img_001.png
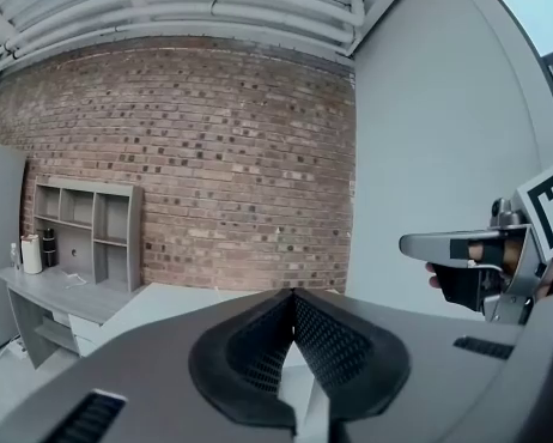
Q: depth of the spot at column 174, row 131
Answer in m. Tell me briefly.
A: Estimated at 0.957m.
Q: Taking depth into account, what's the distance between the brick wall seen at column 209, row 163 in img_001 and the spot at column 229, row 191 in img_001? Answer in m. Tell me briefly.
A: Just about 0.207m.
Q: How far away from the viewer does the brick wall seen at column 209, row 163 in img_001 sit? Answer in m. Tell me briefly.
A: Its depth is about 1.014m.
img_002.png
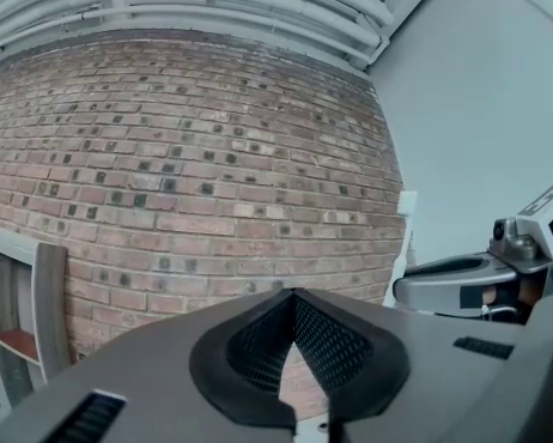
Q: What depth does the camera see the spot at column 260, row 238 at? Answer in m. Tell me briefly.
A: Maybe 0.559m.
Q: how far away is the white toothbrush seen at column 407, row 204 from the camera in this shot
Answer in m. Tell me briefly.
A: 0.143m from the camera.
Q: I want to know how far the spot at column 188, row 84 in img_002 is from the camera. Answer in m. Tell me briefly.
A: It's 0.592m away.
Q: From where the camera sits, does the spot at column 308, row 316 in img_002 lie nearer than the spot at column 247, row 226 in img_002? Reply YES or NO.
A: YES.
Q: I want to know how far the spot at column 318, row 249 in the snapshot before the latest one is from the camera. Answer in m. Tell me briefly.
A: Somewhere near 1.172m.
